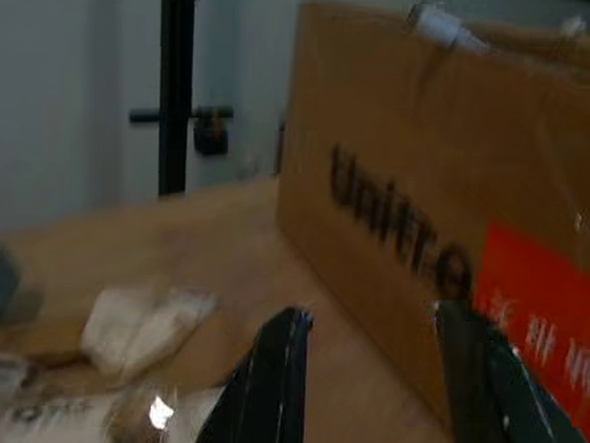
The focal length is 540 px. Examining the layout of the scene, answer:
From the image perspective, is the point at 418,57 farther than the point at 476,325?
Yes

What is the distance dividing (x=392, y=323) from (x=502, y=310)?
0.295 ft

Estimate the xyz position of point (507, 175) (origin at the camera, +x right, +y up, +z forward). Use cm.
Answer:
(8.7, 1.9, 21.7)

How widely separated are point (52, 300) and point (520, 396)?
1.010ft

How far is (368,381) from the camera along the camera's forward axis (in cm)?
30.2

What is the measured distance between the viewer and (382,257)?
0.309m

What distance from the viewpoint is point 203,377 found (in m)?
0.271

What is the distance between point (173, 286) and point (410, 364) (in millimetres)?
162

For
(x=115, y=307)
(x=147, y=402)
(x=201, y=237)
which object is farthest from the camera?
(x=201, y=237)

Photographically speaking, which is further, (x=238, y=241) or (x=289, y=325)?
(x=238, y=241)

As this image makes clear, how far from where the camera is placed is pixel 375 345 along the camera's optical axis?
0.327 meters

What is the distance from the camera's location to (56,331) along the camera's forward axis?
0.291m

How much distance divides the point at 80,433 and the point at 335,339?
167mm

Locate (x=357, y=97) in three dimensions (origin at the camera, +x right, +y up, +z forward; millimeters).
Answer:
(38, 74, 320)

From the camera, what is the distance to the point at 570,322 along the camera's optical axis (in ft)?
0.636

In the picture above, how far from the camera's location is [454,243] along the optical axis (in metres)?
0.251

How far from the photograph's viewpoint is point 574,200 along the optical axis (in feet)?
0.619

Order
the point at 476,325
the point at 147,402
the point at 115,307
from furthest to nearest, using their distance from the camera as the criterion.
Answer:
the point at 115,307 → the point at 147,402 → the point at 476,325

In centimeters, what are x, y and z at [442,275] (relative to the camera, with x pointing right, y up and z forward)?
(7.3, -2.6, 26.1)

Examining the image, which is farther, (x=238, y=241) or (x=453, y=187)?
(x=238, y=241)

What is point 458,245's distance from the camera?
249 mm

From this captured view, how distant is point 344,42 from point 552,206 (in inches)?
7.07

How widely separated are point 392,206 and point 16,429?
202 millimetres
